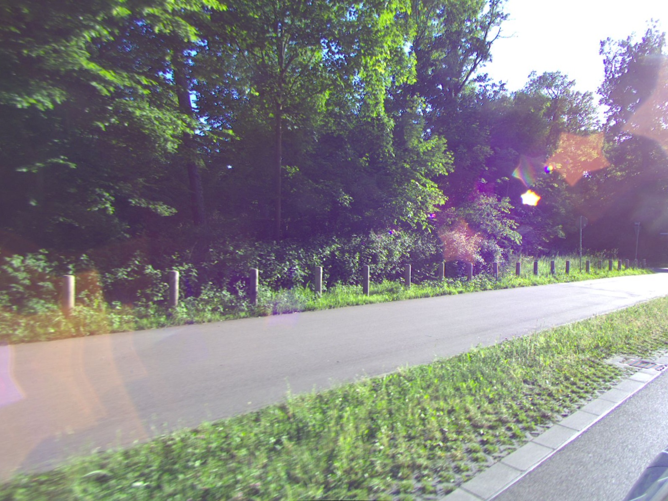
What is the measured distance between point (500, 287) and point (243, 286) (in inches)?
358

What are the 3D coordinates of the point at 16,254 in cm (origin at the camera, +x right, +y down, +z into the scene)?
(-533, 6, 708)

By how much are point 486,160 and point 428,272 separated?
35.4ft

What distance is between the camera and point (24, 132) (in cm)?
749

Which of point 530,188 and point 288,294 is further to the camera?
point 530,188

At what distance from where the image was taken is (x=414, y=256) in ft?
44.8

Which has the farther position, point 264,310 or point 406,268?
point 406,268

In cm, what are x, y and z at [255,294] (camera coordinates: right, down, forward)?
(-161, 88, 863)

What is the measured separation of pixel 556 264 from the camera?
17944 mm

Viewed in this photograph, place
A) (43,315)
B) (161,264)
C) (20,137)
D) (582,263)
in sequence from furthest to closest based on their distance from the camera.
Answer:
(582,263) > (161,264) > (20,137) > (43,315)

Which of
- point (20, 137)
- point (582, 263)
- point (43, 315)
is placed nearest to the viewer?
point (43, 315)

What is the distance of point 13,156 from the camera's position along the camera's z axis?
8116 millimetres

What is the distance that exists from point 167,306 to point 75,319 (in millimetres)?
1540

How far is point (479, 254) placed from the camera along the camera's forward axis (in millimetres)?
15524

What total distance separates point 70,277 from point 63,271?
756 mm

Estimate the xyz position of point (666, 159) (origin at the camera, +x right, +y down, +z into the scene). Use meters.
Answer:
(30.47, -8.02, 37.25)

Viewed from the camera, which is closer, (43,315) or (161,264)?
(43,315)

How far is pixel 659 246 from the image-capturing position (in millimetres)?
38162

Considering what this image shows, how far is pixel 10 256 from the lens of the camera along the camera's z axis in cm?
686

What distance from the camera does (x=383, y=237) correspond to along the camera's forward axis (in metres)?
12.6

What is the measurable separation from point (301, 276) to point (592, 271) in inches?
677

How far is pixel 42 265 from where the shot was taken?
7.17 metres

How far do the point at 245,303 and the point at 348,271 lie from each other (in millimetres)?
3676
